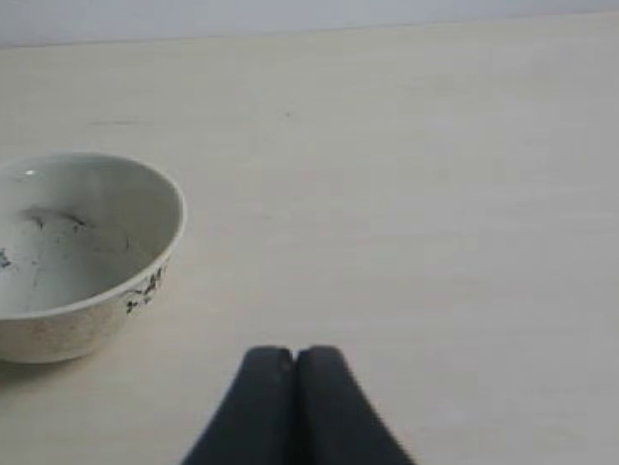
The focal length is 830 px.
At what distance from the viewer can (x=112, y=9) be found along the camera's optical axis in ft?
2.12

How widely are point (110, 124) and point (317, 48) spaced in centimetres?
18.7

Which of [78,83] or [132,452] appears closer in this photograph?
[132,452]

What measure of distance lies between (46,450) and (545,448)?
197 mm

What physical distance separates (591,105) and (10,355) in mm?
416

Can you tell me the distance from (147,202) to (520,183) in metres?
0.22

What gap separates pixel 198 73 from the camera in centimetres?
61.7

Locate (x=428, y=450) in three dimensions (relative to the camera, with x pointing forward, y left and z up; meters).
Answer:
(0.338, -0.047, -0.086)

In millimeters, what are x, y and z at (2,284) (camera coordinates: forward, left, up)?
(403, 148, -25)

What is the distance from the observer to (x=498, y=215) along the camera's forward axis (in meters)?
0.47

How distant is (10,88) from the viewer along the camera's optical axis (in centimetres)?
59.6

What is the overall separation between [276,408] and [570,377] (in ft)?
0.98

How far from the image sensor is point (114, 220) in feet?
1.38

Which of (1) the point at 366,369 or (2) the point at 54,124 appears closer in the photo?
(1) the point at 366,369

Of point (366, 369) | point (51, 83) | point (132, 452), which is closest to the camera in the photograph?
point (132, 452)

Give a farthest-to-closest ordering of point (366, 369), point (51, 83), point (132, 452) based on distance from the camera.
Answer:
point (51, 83) → point (366, 369) → point (132, 452)

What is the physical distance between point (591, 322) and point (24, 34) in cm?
47.9

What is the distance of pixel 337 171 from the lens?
0.51 m

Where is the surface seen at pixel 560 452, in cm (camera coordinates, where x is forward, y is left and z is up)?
(33.9, -9.8, -8.6)

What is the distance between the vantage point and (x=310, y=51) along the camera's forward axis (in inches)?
25.65

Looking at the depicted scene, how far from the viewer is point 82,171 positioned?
1.378 ft

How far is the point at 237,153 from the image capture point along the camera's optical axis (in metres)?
0.53
